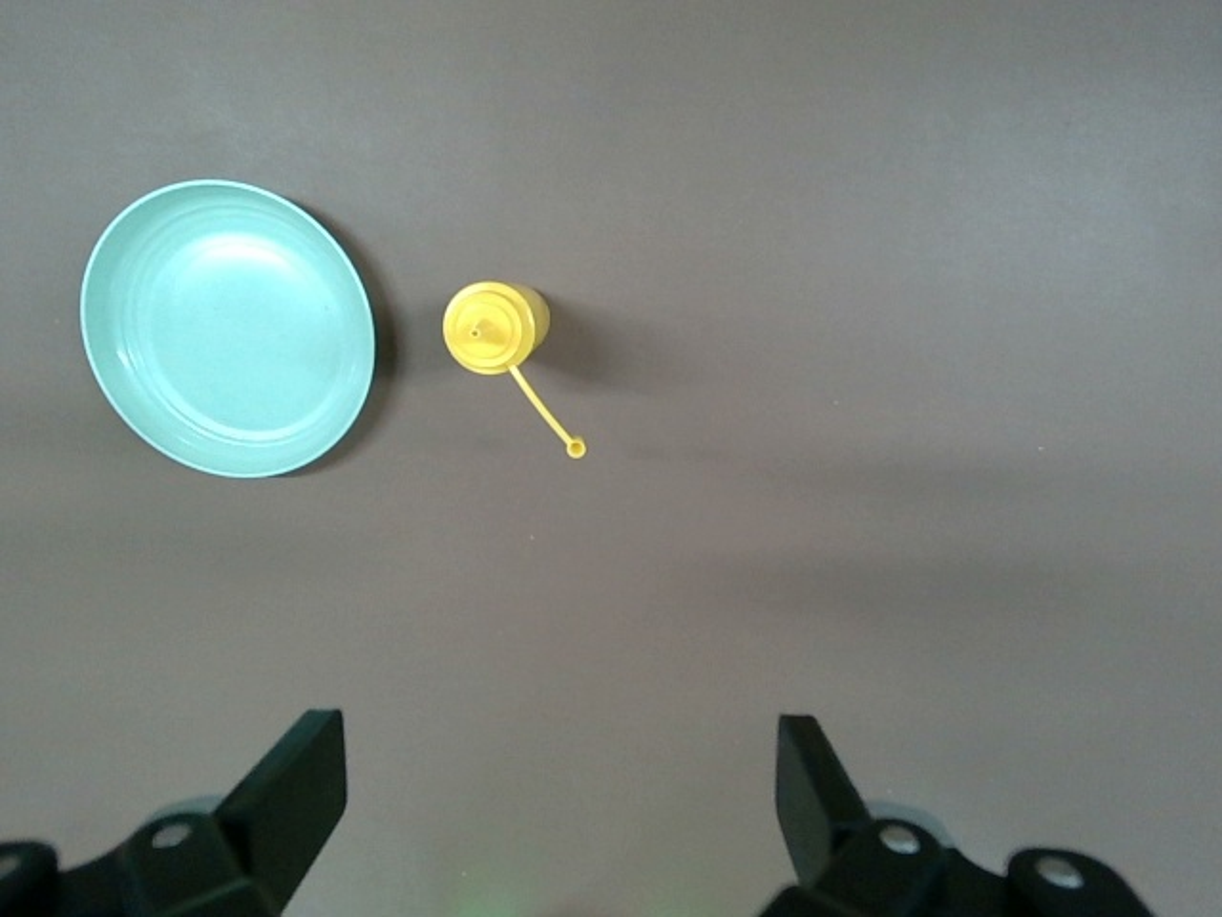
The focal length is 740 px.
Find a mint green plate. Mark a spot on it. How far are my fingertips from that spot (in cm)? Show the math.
Where the fingertips would meet: at (567, 730), depth ≈ 16.4 cm
Mint green plate: at (226, 323), depth ≈ 51.3 cm
Forward = object depth − fingertip depth = 51.3 − 16.4 = 34.9 cm
Right of the fingertips ≈ -26.1 cm
Down from the fingertips ≈ -15.6 cm
Distance = √(forward² + right² + down²) = √(34.9² + (-26.1)² + (-15.6)²) = 46.3 cm
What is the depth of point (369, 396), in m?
0.530
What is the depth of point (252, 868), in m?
0.113
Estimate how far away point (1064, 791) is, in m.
0.605
